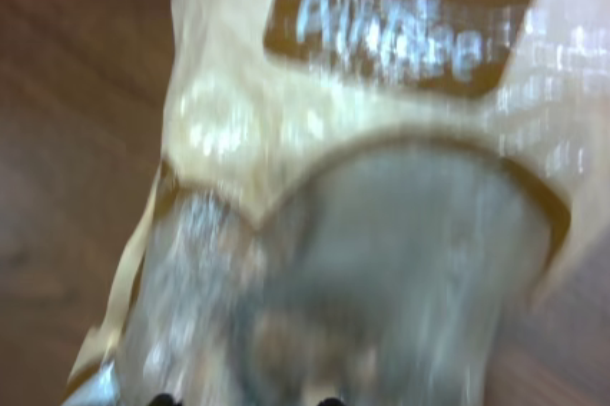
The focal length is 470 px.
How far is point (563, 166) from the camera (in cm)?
12.1
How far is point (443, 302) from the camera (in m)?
0.127
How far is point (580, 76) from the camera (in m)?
0.119
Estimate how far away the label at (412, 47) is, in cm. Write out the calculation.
Real size ≈ 6.8 cm
Edges: (265, 47), (511, 47)
Size in the image = 511 − 265 = 246 px
Depth = focal length × real size / size in the image = 470 × 6.8 / 246 = 13.0 cm
